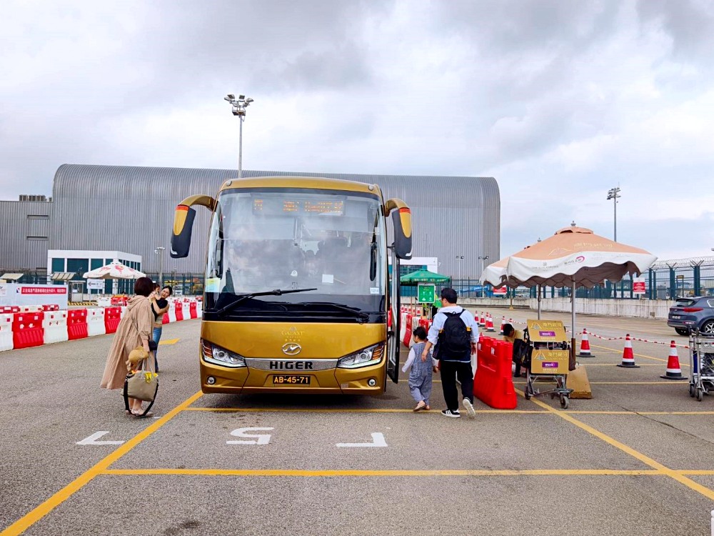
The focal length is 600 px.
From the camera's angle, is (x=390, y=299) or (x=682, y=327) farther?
(x=682, y=327)

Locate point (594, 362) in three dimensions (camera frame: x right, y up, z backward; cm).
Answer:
(547, -218, -1385)

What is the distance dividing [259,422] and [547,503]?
12.4 feet

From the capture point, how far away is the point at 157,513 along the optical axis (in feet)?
13.4

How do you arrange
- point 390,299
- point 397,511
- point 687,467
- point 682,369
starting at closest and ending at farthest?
point 397,511 → point 687,467 → point 390,299 → point 682,369

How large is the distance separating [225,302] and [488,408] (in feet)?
12.7

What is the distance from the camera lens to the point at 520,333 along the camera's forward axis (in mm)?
21953

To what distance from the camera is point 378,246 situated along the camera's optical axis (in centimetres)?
791

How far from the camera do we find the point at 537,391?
9.22 m

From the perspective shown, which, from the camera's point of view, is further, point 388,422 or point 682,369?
point 682,369

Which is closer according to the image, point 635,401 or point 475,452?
point 475,452

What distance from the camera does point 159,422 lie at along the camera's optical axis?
7.13 m

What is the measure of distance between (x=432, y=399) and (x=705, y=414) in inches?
143

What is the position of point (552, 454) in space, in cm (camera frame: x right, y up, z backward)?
(190, -181, -583)

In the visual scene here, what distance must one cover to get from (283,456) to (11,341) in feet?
40.1

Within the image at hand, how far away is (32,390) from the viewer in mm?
9227

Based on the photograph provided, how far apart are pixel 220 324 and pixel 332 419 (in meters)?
1.80

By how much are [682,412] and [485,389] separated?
2639 millimetres

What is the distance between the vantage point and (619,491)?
4.72 m

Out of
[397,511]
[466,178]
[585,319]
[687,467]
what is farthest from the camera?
[466,178]

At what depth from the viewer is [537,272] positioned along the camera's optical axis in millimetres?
9781

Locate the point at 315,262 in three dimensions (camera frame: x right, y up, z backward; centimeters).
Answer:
(-53, 7, -768)

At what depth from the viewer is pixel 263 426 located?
273 inches
